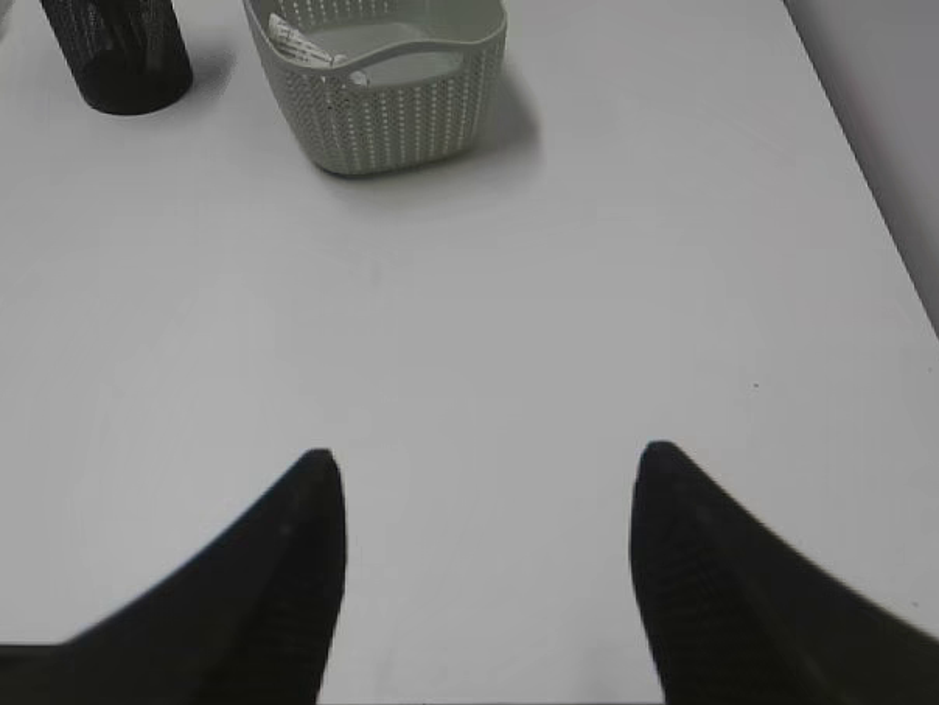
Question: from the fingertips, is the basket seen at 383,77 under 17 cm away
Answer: no

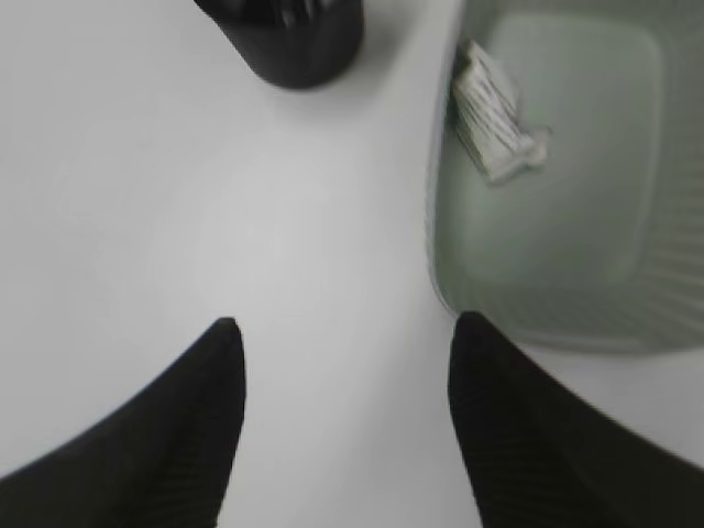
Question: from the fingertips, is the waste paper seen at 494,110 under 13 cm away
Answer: no

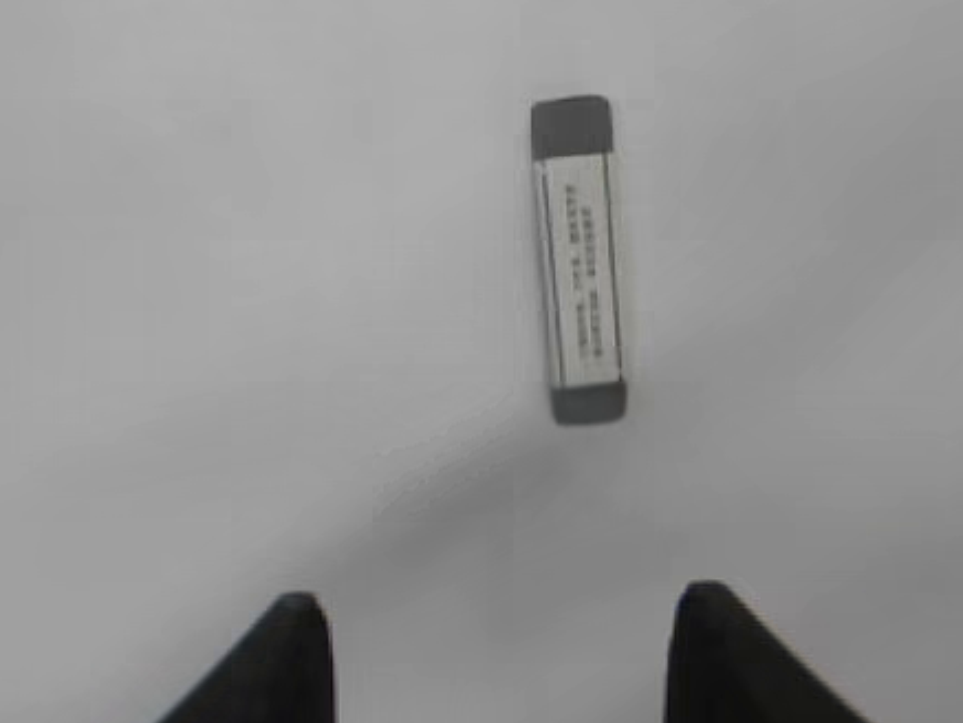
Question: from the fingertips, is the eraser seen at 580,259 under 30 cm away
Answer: yes

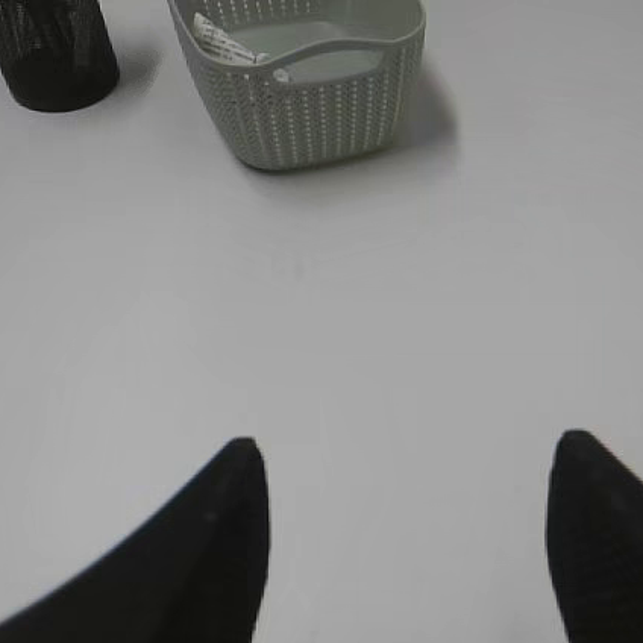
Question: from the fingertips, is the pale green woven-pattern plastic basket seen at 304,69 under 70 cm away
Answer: yes

